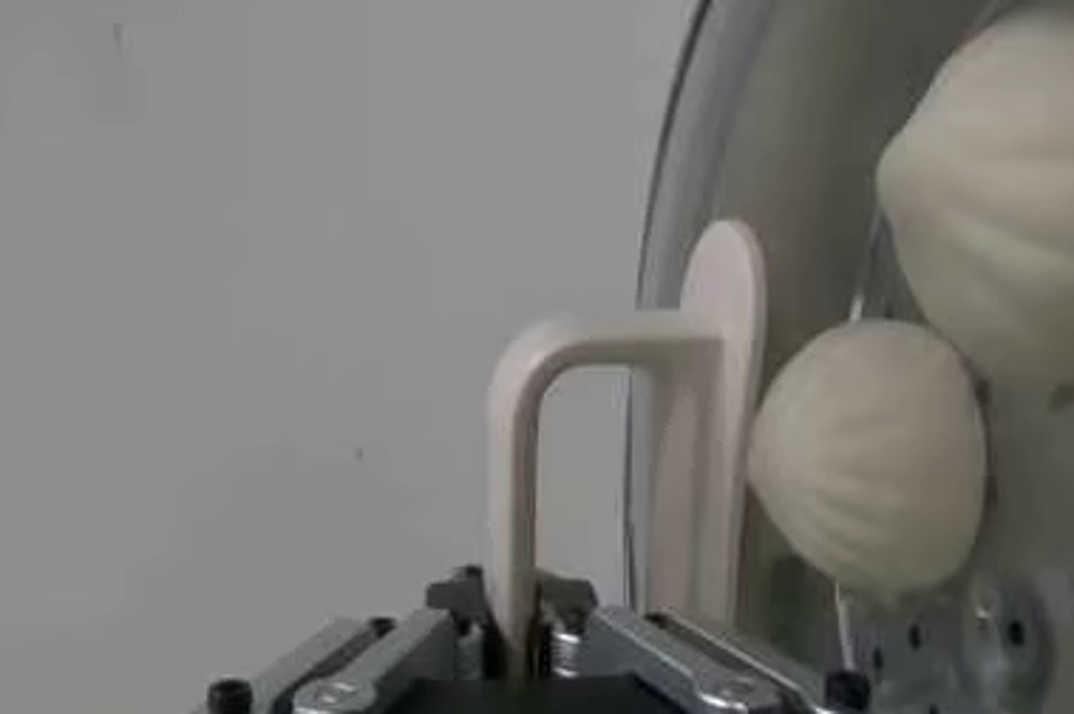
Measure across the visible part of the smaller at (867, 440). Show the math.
Actual size ≈ 7.7 cm
Edge pixels: (867, 321), (867, 593)
Apparent size = 593 - 321 = 272 px
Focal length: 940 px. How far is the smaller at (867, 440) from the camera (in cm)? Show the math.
Distance = focal length · actual size / apparent size = 940 · 7.7 / 272 = 26.6 cm
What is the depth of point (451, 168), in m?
0.514
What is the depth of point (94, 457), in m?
0.535
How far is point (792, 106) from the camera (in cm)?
26.4
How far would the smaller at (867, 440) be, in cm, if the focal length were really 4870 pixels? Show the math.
Distance = focal length · actual size / apparent size = 4870 · 7.7 / 272 = 137.9 cm
